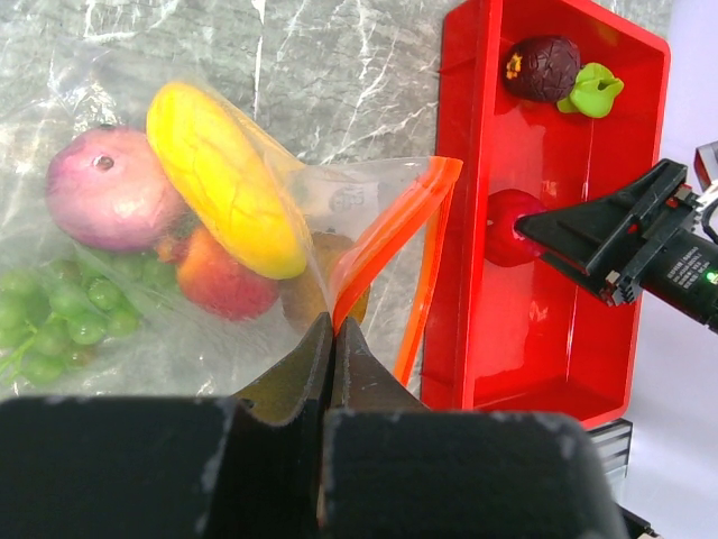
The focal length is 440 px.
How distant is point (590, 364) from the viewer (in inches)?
22.05

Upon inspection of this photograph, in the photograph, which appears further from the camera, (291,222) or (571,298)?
(571,298)

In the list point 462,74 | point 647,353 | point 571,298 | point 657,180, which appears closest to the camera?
point 657,180

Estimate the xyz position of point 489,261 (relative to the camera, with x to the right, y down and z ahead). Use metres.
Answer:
(0.138, -0.012, 0.457)

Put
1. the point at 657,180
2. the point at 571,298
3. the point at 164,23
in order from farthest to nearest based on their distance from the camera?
the point at 571,298 > the point at 657,180 > the point at 164,23

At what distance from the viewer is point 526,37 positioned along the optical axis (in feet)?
1.463

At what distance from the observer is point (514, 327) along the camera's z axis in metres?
0.518

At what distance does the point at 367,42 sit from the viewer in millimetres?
373

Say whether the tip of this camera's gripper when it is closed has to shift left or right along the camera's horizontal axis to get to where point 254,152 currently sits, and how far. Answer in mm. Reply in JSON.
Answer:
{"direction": "left", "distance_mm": 50}

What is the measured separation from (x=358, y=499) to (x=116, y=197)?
0.853ft

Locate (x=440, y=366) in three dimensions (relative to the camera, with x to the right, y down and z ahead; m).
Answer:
(0.078, 0.088, 0.413)

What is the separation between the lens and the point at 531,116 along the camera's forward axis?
487mm

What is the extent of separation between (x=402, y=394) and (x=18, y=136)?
293 mm

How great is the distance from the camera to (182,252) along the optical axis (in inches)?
10.46

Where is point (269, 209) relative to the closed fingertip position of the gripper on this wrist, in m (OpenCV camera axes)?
(-0.039, -0.050, 0.077)

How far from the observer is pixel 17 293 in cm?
24.5

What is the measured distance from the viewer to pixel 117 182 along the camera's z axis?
0.800ft

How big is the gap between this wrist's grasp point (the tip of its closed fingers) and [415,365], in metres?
0.310

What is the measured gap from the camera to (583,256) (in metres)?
0.351

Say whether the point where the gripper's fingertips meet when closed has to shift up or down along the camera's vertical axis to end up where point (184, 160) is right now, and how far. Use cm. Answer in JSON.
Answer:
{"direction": "up", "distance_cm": 7.6}

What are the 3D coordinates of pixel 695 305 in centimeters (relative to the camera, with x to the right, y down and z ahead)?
(24.8, 2.5, 31.9)

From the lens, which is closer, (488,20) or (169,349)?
(169,349)

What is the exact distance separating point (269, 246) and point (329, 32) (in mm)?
219

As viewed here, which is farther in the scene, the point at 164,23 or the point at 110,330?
the point at 164,23

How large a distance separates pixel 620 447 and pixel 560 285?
34.6 cm

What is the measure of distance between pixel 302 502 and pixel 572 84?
48.5 cm

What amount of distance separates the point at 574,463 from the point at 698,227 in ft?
1.332
